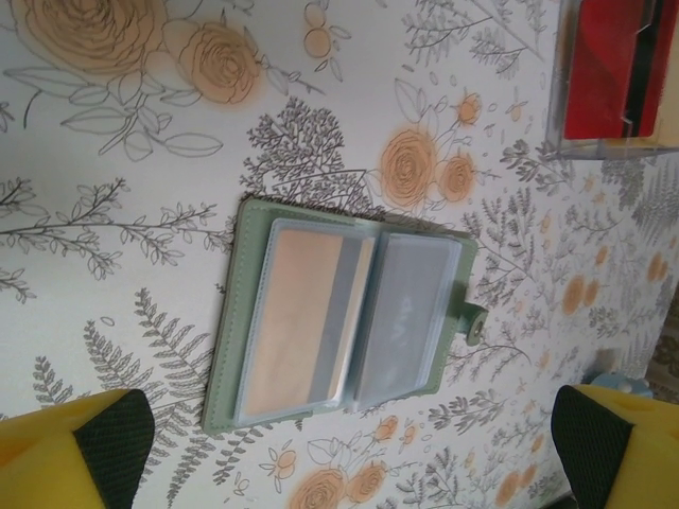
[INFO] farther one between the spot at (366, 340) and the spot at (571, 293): The spot at (571, 293).
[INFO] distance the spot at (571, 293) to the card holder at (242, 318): 32.5 centimeters.
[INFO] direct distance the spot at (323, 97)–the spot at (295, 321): 10.2 centimeters.
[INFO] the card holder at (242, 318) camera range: 17.8 centimeters.
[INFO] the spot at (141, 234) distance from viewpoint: 14.6 centimeters.
